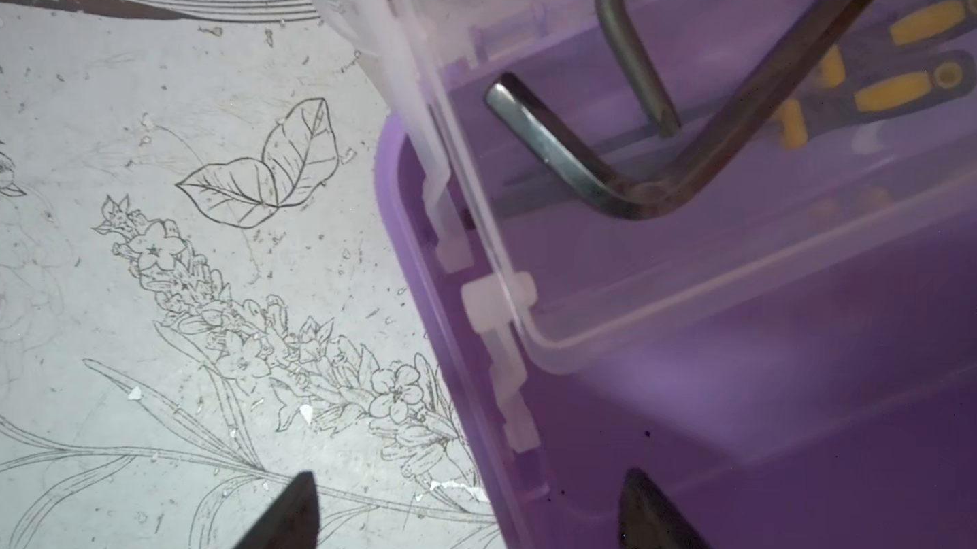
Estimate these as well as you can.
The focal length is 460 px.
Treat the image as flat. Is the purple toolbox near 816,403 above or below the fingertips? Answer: above
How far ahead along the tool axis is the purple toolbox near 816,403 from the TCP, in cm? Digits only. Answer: 6.6
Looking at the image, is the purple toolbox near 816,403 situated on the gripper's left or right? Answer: right
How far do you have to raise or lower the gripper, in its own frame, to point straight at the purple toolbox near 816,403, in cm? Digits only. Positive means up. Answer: -3.9
